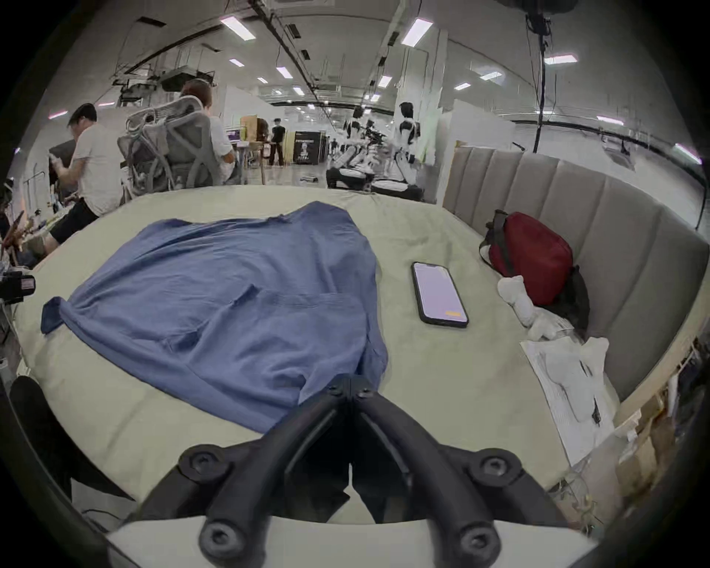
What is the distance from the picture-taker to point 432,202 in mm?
2849

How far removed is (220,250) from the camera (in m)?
0.352

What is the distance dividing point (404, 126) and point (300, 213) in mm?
2593

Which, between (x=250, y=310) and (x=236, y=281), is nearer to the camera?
(x=250, y=310)

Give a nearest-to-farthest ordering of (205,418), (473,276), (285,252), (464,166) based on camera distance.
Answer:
(205,418)
(285,252)
(473,276)
(464,166)

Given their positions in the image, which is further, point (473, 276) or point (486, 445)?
point (473, 276)

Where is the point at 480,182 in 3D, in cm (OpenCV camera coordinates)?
(49.2, -40.2, 67.2)

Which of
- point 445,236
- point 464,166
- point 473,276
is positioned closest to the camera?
point 473,276

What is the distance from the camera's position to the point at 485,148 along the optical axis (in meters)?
0.615

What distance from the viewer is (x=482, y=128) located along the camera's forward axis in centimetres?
201.7

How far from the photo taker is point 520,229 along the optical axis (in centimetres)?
39.1

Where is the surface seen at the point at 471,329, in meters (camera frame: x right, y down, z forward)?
(0.173, 0.067, 0.279)

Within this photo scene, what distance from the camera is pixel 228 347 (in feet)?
0.642

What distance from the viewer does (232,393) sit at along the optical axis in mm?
158

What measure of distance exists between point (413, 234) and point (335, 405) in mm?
543

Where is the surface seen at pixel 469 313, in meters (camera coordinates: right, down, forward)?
(0.184, 0.048, 0.307)

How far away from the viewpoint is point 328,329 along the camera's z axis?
0.769ft

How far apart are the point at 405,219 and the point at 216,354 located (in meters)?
0.643

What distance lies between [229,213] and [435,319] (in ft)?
2.031

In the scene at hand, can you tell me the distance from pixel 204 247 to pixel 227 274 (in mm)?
135

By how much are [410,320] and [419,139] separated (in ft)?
11.614

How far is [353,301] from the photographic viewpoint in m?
0.276

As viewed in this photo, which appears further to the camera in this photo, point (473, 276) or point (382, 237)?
point (382, 237)
